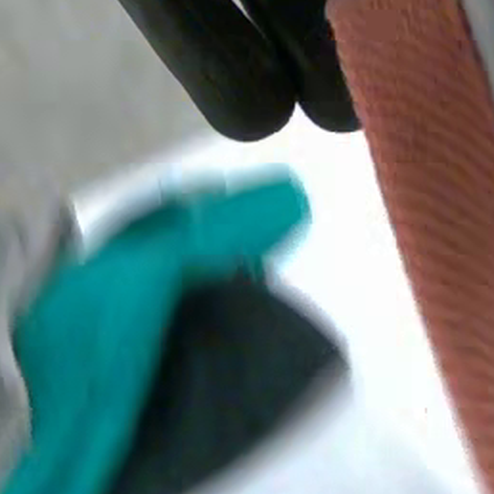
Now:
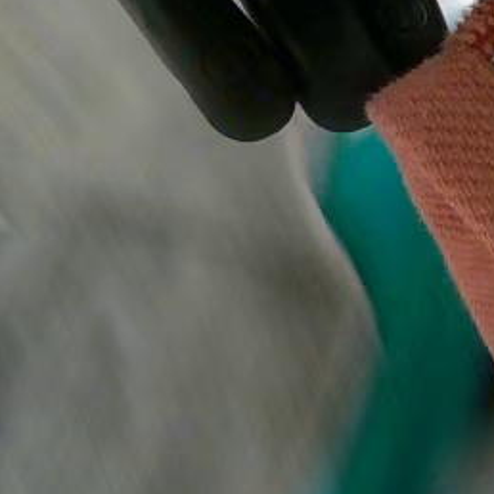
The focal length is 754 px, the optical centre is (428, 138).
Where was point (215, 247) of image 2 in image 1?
out of view
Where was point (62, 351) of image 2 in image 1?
out of view
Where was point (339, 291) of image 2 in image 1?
[8, 396]
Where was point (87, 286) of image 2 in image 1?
out of view
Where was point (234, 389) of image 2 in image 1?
out of view
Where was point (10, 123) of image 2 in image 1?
out of view
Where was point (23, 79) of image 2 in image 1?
out of view
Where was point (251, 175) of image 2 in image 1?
out of view
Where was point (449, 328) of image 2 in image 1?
[89, 429]
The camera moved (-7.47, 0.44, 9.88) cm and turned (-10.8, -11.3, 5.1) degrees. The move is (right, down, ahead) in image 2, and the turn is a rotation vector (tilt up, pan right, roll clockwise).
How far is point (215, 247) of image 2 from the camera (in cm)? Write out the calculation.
In image 1: out of view, so can't triangulate
Depth ~ 30.4 cm
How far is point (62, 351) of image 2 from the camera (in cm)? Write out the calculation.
In image 1: out of view, so can't triangulate
Depth ~ 32.8 cm
